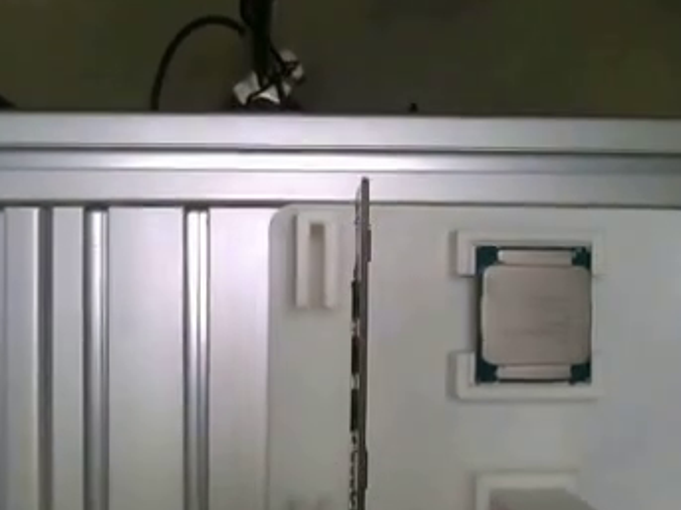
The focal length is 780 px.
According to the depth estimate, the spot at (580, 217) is 310 millimeters from the camera.
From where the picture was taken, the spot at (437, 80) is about 1176 millimeters away.
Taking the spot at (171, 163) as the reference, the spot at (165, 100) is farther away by 830 millimeters.
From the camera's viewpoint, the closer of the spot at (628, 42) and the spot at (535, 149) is the spot at (535, 149).
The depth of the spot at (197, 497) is 296 millimeters.
